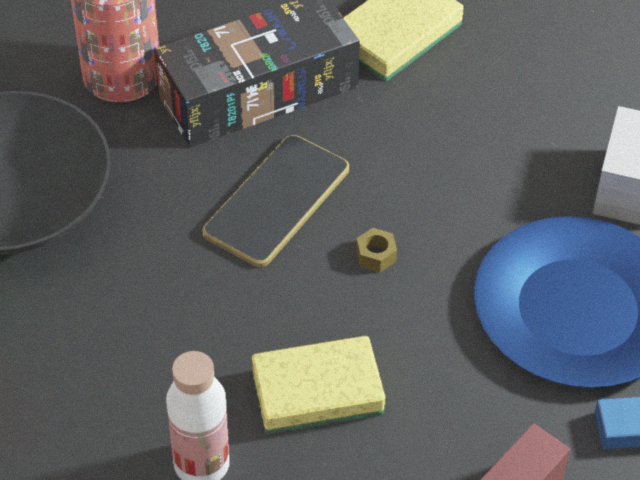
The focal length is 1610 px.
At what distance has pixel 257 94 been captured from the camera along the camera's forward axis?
1481 millimetres

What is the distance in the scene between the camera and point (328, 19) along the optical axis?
1508 mm

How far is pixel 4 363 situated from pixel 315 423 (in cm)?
26.6

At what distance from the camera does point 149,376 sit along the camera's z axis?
133.3 centimetres

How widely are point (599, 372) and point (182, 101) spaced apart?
445 mm

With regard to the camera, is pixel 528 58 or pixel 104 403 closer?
pixel 104 403

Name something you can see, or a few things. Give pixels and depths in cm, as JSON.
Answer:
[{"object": "nut", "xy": [376, 258], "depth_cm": 139.2}, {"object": "plate", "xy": [565, 300], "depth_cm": 138.2}]

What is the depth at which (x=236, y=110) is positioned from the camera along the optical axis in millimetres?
1483

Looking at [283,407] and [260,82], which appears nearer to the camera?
[283,407]

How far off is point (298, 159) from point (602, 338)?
32.4 centimetres

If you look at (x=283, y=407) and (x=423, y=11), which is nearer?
(x=283, y=407)

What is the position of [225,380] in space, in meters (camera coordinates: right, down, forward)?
(-0.078, 0.116, 1.332)

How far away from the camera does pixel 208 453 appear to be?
4.047ft

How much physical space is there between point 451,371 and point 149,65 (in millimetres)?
416

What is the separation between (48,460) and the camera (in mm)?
1282

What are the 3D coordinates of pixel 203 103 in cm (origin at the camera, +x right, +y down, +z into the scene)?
(-10.5, -12.4, 145.5)

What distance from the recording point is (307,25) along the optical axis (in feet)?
4.931

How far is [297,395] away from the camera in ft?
4.244
